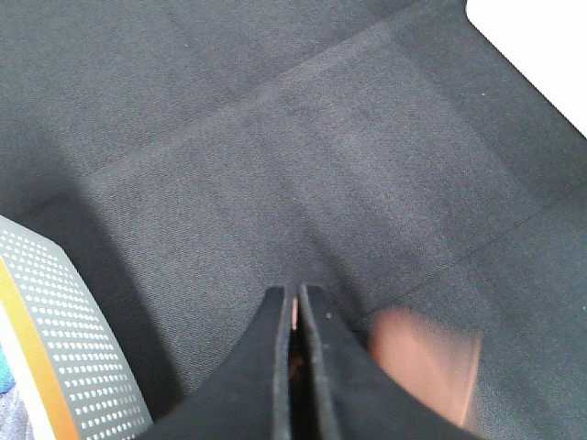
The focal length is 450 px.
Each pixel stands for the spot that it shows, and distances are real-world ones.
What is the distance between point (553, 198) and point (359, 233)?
207 millimetres

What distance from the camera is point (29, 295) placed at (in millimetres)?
332

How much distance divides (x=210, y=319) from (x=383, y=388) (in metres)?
0.41

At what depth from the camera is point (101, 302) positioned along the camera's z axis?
47.7 cm

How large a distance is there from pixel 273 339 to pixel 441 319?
0.40 m

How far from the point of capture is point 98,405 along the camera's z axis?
13.18 inches

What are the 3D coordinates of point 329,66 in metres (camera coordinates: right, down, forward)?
(0.046, -0.162, 0.552)

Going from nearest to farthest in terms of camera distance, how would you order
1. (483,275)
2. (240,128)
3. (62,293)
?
1. (62,293)
2. (483,275)
3. (240,128)

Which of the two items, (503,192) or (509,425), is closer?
(509,425)

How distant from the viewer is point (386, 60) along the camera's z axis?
0.55 m

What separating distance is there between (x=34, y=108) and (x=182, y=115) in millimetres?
184

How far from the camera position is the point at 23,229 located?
1.290 feet

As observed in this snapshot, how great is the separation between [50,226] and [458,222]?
1.455 ft

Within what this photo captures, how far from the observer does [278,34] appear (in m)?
0.57

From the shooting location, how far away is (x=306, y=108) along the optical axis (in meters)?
0.54

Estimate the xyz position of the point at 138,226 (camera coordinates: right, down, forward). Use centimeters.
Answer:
(-16.9, 3.0, 50.1)

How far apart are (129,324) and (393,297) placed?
0.27 meters

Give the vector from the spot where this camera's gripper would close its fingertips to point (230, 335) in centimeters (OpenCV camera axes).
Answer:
(-6.2, 10.6, 33.8)

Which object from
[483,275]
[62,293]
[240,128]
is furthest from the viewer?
[240,128]

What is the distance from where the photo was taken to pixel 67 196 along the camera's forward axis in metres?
0.52

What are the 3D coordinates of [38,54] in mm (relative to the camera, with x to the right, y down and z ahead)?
(-322, -186, 583)

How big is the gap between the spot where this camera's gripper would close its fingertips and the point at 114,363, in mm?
342

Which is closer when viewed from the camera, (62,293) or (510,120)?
(62,293)

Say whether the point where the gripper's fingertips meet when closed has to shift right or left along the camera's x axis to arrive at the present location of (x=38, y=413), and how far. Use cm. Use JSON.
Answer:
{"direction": "left", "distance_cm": 15.0}

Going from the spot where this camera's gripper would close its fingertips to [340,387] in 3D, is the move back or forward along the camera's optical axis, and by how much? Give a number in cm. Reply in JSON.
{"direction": "back", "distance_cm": 4.8}

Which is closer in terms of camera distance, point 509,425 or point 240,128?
point 509,425

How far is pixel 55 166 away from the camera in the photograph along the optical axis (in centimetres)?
53.0
